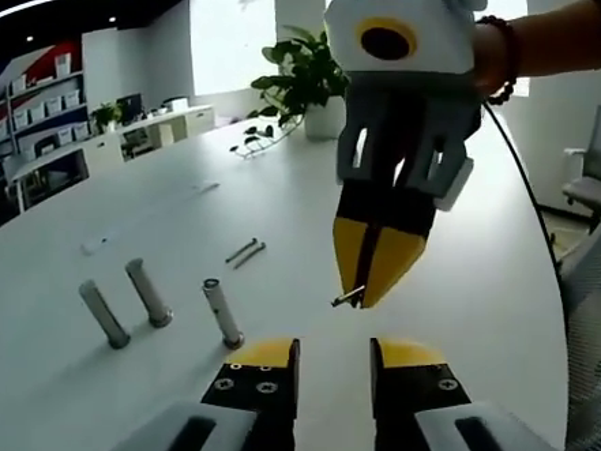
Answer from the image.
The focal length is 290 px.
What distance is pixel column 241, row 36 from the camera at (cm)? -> 301.1 centimeters.
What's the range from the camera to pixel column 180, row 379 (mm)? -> 187 millimeters.
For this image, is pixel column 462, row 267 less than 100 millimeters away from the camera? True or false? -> False.
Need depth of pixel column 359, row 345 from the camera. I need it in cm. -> 20.7 centimeters.
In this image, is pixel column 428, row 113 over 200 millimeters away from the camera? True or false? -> False.
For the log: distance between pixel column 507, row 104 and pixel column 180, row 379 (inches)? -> 95.2 inches.
